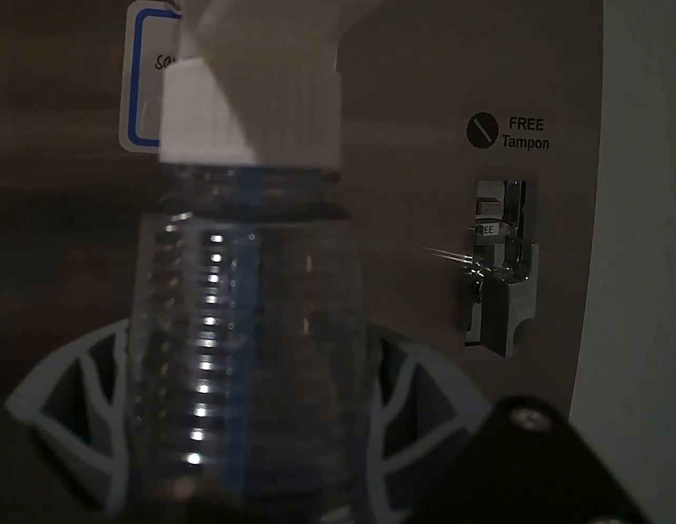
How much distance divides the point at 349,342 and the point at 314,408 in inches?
0.52

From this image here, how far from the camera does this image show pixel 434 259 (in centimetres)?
24.0

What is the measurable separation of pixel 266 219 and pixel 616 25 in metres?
0.332

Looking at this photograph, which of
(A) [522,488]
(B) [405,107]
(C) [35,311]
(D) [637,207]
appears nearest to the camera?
(A) [522,488]

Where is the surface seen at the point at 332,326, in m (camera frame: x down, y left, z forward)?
(0.012, 0.000, 0.092)

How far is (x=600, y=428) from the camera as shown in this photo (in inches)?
15.08

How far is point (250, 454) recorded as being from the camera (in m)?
0.085

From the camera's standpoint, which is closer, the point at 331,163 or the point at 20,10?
the point at 331,163

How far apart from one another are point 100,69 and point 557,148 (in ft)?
0.684

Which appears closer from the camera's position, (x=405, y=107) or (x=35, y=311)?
(x=35, y=311)

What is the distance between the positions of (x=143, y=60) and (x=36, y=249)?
8.6 cm

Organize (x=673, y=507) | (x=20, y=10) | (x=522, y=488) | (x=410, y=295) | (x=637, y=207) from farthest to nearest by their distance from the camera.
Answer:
(x=673, y=507)
(x=637, y=207)
(x=410, y=295)
(x=20, y=10)
(x=522, y=488)

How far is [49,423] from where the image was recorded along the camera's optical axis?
78 mm

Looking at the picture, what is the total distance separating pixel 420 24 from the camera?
21.1cm

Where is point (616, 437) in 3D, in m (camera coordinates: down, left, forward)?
(0.131, -0.205, 0.392)

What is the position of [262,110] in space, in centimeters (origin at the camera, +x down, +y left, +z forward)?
(-2.4, 1.1, 7.9)

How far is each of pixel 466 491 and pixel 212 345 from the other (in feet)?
0.137

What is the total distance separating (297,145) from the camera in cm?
8.3

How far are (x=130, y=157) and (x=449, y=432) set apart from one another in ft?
0.505

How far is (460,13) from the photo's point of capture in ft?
0.709

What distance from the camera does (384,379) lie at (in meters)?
0.107

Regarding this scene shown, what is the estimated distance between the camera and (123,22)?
17.3 centimetres
